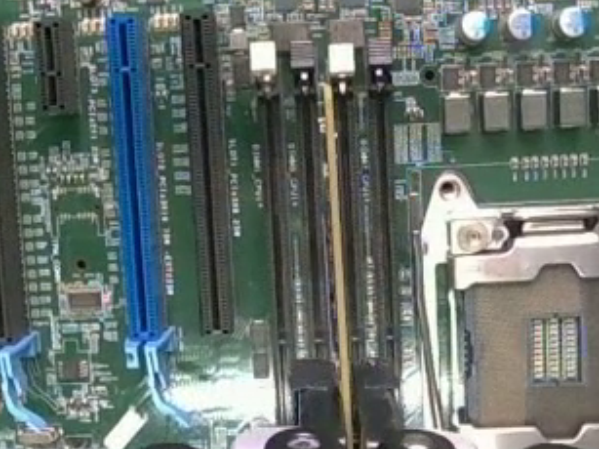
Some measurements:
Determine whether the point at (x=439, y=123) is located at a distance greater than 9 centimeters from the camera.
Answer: yes
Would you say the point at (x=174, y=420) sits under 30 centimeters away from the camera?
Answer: yes
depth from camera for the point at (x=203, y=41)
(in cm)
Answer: 21
